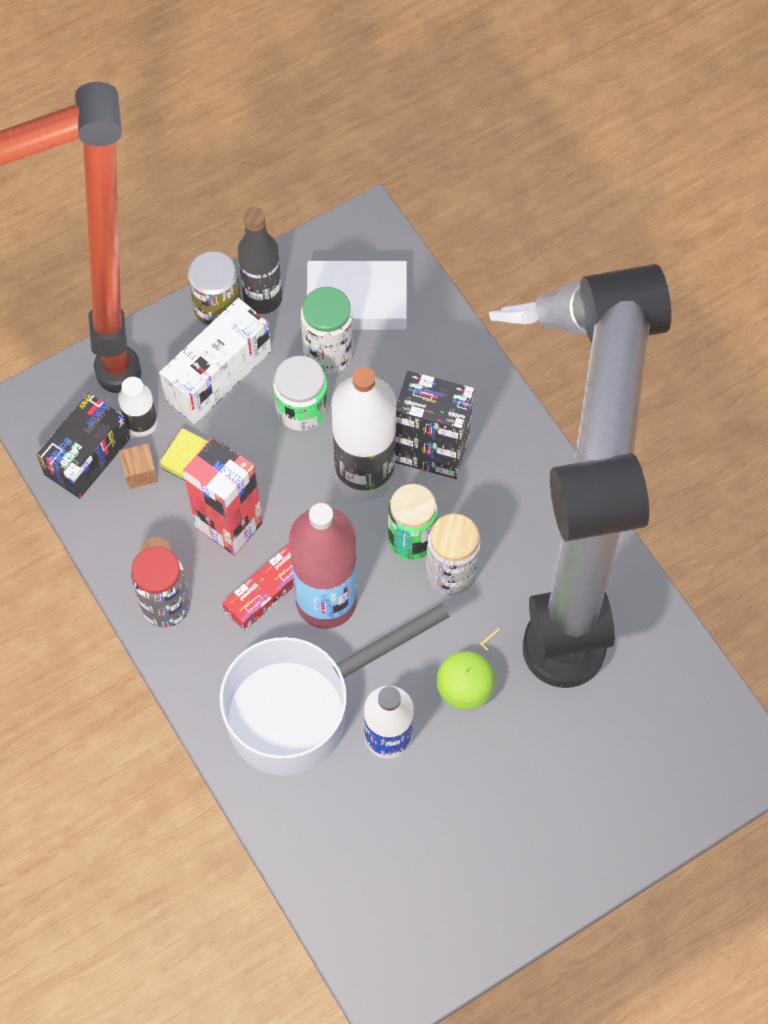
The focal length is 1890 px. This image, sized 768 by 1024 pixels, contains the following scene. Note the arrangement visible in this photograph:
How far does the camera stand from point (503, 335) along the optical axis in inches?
143.51

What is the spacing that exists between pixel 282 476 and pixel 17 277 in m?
1.146

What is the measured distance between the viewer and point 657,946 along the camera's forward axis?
3.184 meters

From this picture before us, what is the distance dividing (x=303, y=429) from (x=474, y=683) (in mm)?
484

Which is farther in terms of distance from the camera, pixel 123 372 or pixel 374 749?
pixel 123 372

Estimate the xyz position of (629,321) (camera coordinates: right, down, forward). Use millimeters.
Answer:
(308, -239, 2372)

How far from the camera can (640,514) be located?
2.199 m

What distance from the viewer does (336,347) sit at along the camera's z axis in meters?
2.769

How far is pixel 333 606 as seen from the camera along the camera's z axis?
2.608 m

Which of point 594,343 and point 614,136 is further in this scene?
point 614,136

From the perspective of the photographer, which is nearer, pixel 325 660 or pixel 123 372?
pixel 325 660

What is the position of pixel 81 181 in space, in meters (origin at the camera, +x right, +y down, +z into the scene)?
(-0.605, -0.661, 3.778)

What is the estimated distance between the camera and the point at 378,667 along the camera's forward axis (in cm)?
266.4

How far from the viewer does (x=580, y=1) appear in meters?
3.961

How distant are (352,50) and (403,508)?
1.604 m

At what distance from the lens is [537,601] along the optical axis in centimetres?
254.3

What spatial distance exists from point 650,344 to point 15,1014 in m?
1.690
